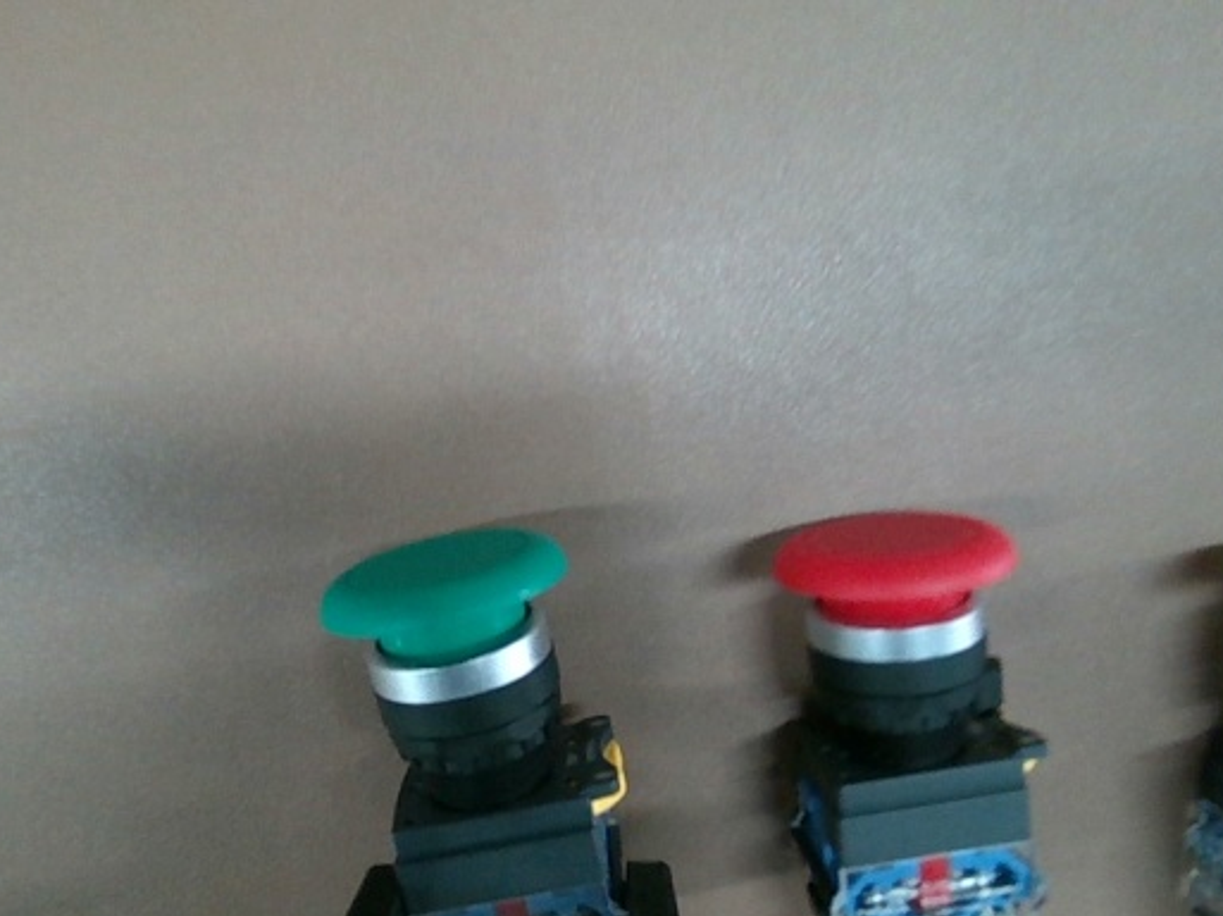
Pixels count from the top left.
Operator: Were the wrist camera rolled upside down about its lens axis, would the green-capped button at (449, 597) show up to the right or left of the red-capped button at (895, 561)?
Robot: right
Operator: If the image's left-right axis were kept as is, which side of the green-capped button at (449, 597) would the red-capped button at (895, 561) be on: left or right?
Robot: right
